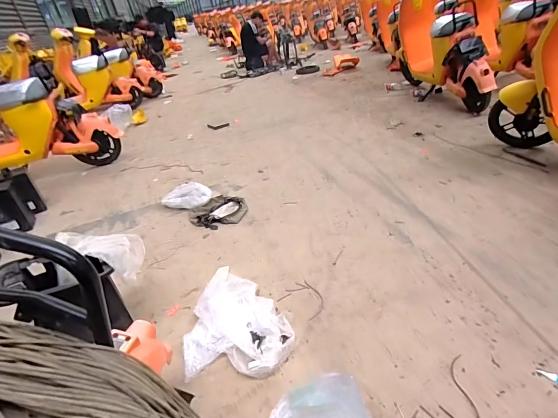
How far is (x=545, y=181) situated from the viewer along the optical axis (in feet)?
5.483

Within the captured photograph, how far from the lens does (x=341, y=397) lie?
693 mm

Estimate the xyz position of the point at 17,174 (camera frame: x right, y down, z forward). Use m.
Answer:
(-1.544, -0.206, 2.164)

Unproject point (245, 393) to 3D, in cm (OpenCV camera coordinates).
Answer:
(-9.0, 51.3, 96.1)

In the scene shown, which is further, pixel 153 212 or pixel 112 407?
pixel 153 212

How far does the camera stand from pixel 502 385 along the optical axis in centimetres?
85.0

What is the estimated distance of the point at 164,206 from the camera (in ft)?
6.814

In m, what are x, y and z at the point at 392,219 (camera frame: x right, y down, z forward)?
(0.540, 0.048, 1.584)

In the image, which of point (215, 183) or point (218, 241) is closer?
point (218, 241)

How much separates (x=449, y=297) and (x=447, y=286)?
2.03 inches

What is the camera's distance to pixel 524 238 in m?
1.329

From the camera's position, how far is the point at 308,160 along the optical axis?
2318 mm

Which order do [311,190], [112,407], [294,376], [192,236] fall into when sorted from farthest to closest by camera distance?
[311,190] → [192,236] → [294,376] → [112,407]

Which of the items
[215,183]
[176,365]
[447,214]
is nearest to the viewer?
[176,365]

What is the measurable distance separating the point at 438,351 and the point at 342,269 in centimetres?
45.7

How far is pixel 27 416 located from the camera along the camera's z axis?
1.282ft

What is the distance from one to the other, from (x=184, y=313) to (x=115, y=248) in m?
0.343

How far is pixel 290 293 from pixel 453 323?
560 mm

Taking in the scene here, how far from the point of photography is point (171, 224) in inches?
74.32

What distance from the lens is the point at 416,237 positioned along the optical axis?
1.429 m

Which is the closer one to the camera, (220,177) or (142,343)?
(142,343)

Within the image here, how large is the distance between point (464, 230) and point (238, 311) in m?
1.015

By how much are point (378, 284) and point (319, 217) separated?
53.9 cm
